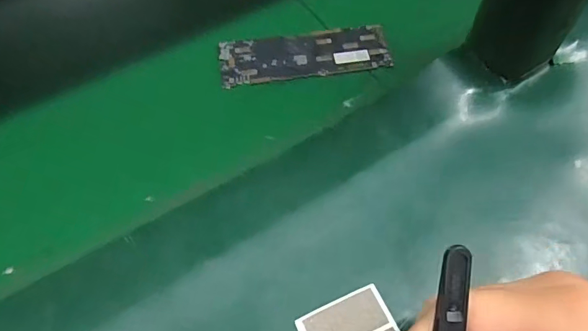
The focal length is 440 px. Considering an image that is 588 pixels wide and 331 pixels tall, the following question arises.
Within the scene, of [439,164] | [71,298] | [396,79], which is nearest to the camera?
[71,298]

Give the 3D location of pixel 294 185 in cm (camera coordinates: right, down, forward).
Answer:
(0.1, 1.2, 26.6)

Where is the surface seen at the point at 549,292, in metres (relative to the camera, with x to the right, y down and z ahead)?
(0.091, 0.045, 0.157)

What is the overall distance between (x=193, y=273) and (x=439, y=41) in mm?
233

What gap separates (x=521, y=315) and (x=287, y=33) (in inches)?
9.92

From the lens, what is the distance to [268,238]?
25.0cm

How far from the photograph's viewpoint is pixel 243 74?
31.7 cm

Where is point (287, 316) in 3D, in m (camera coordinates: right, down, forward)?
(-0.003, 0.078, 0.228)

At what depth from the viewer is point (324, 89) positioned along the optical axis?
0.306 metres

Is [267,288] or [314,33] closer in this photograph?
[267,288]

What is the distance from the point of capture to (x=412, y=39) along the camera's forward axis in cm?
32.8

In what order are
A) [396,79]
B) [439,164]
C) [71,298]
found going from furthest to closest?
[396,79] > [439,164] > [71,298]

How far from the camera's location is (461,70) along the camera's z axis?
0.303 meters

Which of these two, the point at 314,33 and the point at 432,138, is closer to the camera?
the point at 432,138

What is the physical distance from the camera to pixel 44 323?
0.229 metres

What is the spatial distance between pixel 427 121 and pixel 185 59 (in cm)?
17.9

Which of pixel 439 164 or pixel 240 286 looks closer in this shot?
pixel 240 286

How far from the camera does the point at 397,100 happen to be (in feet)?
0.968

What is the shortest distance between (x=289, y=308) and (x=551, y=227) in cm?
16.0

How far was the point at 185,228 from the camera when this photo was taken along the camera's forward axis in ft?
0.831

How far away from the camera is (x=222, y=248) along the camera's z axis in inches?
9.80

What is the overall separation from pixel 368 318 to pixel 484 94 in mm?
166

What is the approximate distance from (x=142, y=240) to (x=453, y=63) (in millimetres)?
234
